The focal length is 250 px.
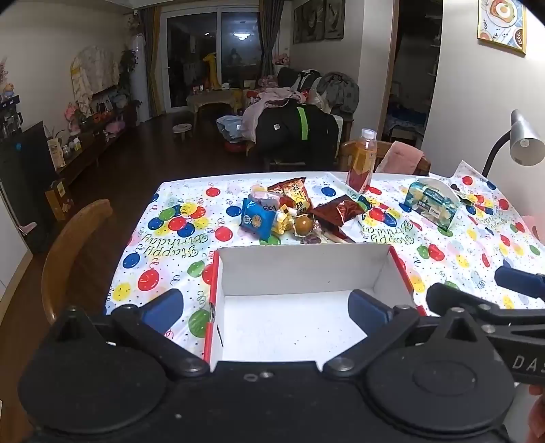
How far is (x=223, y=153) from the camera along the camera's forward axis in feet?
8.802

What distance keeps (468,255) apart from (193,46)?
516.9 cm

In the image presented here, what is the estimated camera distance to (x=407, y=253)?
0.510 meters

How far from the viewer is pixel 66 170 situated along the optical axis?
1904 millimetres

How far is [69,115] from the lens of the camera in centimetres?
213.6

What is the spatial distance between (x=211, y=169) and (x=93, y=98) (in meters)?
2.358

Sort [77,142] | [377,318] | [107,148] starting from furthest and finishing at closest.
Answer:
1. [107,148]
2. [77,142]
3. [377,318]

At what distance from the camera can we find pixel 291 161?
2.219 metres

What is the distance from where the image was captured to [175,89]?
13.771ft

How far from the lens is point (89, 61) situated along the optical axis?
2194 mm

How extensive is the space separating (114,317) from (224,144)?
3017 millimetres

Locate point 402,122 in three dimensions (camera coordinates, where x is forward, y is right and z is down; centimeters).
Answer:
(308.2, 196.8, -158.9)

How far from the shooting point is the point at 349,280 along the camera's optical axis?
0.422m

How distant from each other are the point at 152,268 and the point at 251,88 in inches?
183.67

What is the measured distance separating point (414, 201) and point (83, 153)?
10.090ft

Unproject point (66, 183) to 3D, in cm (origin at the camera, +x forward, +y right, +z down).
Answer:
(180.4, -189.8, -45.5)

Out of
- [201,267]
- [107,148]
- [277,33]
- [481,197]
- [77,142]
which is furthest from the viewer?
[277,33]

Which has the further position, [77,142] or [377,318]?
[77,142]

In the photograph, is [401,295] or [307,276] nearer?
[401,295]

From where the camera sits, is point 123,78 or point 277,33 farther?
point 277,33

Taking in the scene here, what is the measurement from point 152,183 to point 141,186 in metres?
0.109

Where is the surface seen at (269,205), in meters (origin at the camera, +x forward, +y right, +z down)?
(0.552, 0.004, -0.058)

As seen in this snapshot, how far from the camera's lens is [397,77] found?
3.616 m
